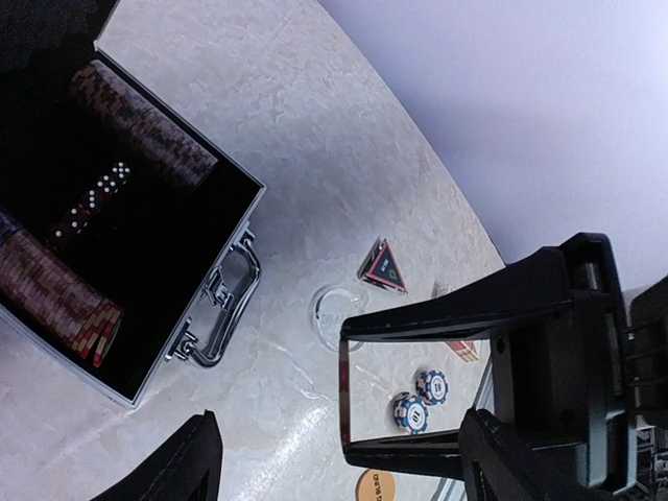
Operator: How far does the arm still need to advance before the fingertips are even with the curved chrome handle seen at (207, 357)? (in inches)
Robot: 4.8 inches.
Operator: Is the curved chrome handle seen at (207, 357) on the left or right of the gripper as seen in the photo?
Robot: The curved chrome handle seen at (207, 357)? left.
